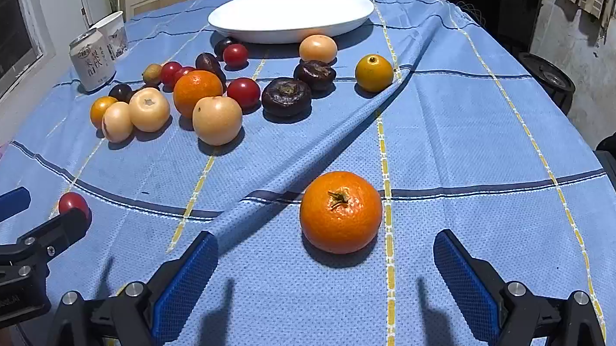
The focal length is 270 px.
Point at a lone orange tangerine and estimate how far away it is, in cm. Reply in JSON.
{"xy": [339, 211], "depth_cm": 12.6}
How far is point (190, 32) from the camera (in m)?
0.402
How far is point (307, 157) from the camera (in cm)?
17.9
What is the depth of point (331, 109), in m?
0.237
